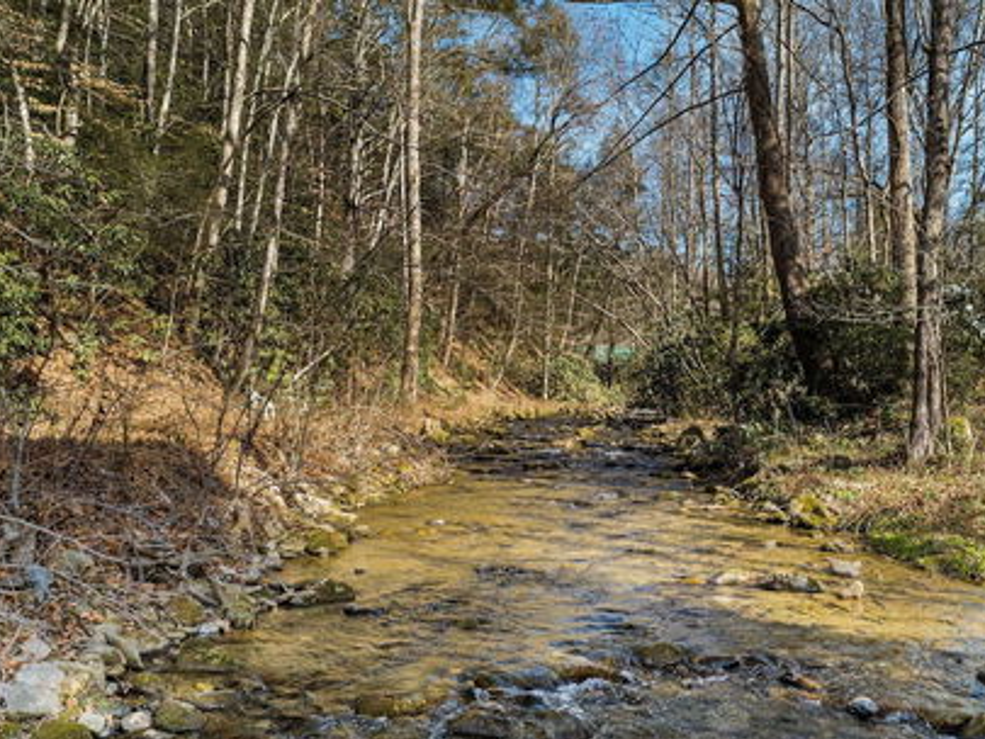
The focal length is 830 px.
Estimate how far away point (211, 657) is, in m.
4.811
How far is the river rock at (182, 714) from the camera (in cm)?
401.2
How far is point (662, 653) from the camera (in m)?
5.127
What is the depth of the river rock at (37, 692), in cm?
383.8
